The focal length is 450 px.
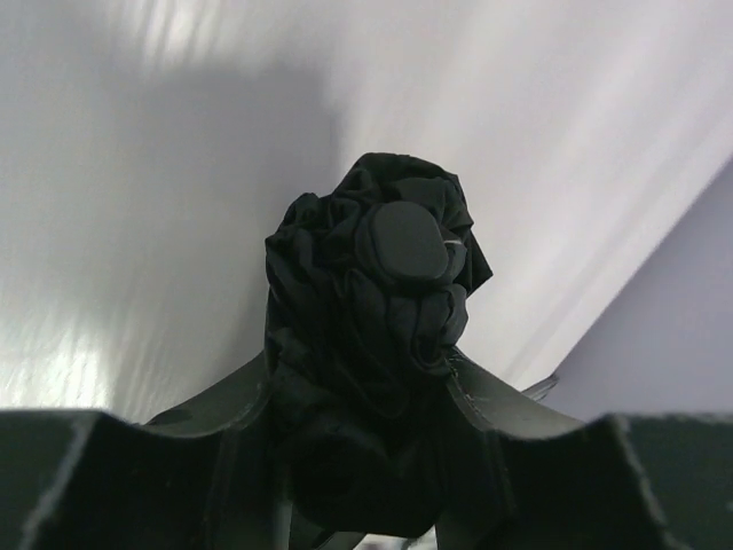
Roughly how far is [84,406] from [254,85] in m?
0.115

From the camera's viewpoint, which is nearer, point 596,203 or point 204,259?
point 204,259

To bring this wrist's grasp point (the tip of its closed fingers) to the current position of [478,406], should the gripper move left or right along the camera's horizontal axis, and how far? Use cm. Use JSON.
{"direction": "right", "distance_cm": 2.1}

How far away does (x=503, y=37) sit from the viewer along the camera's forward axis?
166 millimetres

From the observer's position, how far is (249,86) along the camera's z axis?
0.114m

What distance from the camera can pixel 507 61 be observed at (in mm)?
176

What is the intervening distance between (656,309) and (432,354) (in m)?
0.743

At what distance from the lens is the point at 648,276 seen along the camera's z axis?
0.696 meters

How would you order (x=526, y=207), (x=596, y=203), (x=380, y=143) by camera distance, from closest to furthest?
(x=380, y=143), (x=526, y=207), (x=596, y=203)

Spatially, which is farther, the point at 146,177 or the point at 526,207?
the point at 526,207

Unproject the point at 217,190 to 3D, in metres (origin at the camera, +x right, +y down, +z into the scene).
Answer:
(-0.044, -0.025, 0.129)

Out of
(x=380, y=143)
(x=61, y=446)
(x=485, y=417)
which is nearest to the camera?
(x=61, y=446)

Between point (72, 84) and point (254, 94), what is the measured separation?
42 mm

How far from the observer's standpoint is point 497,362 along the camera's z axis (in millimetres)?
470

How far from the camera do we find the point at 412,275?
9.2 centimetres

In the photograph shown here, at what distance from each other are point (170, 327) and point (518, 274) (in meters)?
0.267

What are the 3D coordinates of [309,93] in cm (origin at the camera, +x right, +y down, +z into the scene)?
(-1.7, -5.2, 12.7)

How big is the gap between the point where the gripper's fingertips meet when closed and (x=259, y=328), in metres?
0.054

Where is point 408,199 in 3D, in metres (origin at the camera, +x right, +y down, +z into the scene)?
(0.009, -0.018, 0.105)

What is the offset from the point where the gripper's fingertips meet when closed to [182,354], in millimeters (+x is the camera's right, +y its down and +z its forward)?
(-67, 11, 13)

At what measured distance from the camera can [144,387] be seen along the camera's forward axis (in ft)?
0.521

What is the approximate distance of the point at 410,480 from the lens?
0.091m

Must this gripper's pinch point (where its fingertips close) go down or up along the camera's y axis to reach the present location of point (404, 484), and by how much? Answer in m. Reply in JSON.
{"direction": "down", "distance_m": 0.025}

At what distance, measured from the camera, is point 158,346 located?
152 mm

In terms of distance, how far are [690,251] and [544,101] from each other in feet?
1.956

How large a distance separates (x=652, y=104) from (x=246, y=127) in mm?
306
